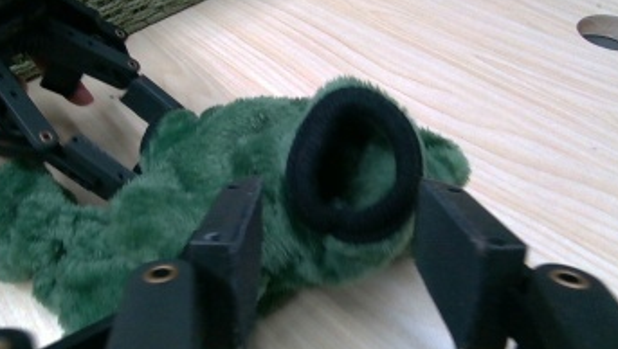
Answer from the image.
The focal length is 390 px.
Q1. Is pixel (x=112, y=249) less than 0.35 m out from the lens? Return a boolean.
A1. True

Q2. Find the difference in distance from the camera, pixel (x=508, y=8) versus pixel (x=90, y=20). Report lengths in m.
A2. 0.115 m.

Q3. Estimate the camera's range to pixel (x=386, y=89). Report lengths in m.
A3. 0.278 m.

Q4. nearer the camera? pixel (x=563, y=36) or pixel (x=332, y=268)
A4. Pixel (x=332, y=268).

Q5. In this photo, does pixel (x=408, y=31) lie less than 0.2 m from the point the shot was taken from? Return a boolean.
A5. False

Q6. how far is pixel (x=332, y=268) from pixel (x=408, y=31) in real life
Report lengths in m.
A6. 0.238 m.

